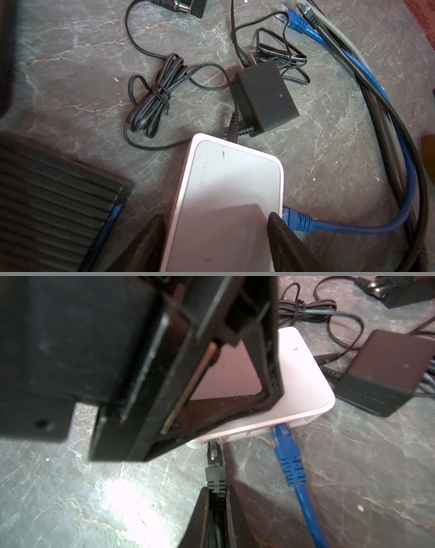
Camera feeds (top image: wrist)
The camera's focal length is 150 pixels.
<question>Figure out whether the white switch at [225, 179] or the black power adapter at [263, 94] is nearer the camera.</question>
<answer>The white switch is nearer the lens.</answer>
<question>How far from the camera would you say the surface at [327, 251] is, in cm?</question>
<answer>Estimated at 13.1 centimetres.</answer>
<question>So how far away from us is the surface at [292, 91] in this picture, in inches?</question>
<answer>Close to 6.6 inches.</answer>
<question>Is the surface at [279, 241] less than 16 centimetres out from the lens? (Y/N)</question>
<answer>Y</answer>
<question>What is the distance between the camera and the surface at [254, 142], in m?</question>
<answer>The depth is 0.137 metres.</answer>
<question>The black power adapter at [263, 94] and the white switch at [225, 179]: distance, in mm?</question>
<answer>Around 66 millimetres.</answer>
